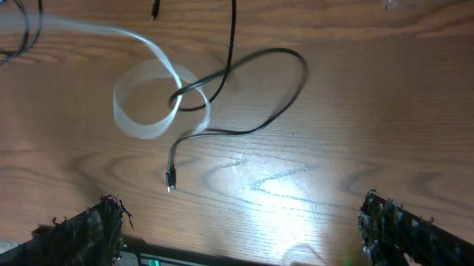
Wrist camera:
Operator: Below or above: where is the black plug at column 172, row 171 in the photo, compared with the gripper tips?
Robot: Above.
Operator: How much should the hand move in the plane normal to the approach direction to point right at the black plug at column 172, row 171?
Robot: 118 mm to the left / 179 mm down.
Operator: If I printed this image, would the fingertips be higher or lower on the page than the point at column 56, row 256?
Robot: Higher.
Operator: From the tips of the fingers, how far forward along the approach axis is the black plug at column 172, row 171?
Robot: 301 mm.
